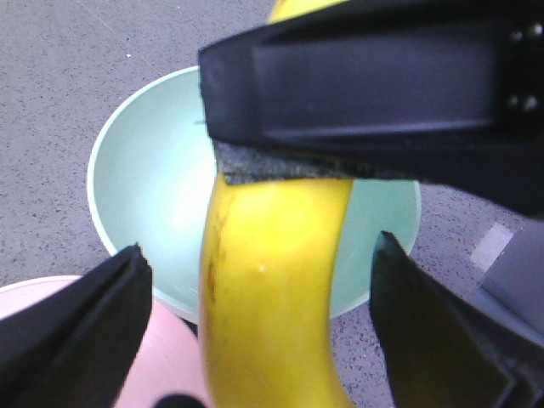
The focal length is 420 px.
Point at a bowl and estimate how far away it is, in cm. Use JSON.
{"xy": [153, 187], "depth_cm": 30.1}
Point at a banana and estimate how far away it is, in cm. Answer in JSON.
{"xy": [273, 280], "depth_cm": 9.7}
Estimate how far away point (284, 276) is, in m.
0.098
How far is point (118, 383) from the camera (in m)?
0.100
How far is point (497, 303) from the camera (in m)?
0.328
